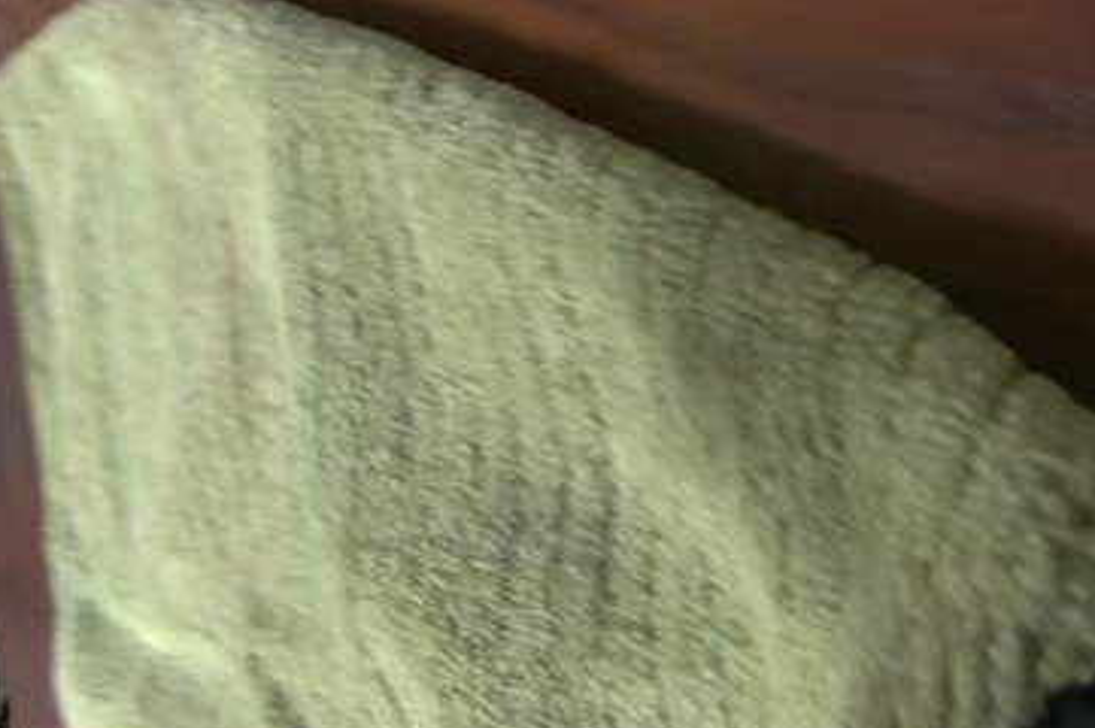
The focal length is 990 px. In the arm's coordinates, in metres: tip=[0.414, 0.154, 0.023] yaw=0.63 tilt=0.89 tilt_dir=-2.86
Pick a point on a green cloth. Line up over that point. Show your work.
Green cloth: pixel (599, 550)
Where the gripper would land: (686, 580)
Error right in the image ≈ -0.014 m
Error up in the image ≈ -0.001 m
Image right, in the arm's axes = (cos(yaw), sin(yaw)) = (cos(0.63), sin(0.63)) = (0.808, 0.589)
Image up, in the arm's axes = (-sin(yaw), cos(yaw)) = (-0.589, 0.808)
Move = error right × image right + error up × image up = -0.014 × (0.808, 0.589) + (-0.001) × (-0.589, 0.808) = (-0.011, -0.009) m
New position = tip + move = (0.414, 0.154) + (-0.011, -0.009) = (0.403, 0.145) m
Length of the move = √((-0.011)² + (-0.009)²) = 0.014 m
Already lined up (within 0.02 m)? 0.014 < 0.02, so yes
